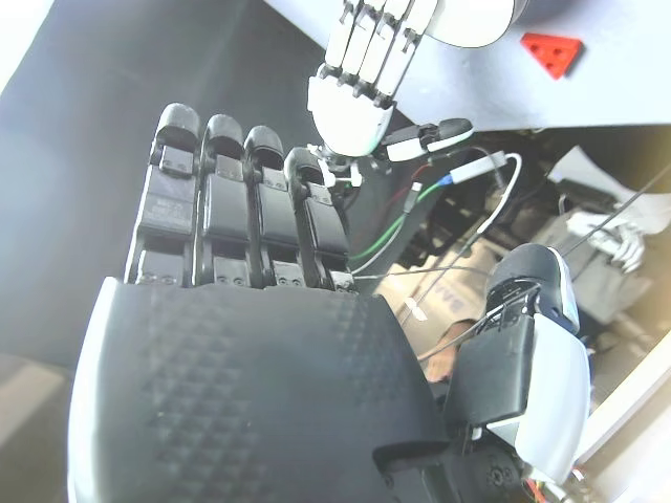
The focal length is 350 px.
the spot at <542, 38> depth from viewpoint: 27.9 centimetres.
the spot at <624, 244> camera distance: 97.7 centimetres.
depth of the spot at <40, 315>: 80.1 centimetres.
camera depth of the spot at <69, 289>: 80.0 centimetres.
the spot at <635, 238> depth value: 95.0 centimetres.
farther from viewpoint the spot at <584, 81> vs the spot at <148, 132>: The spot at <148, 132>.
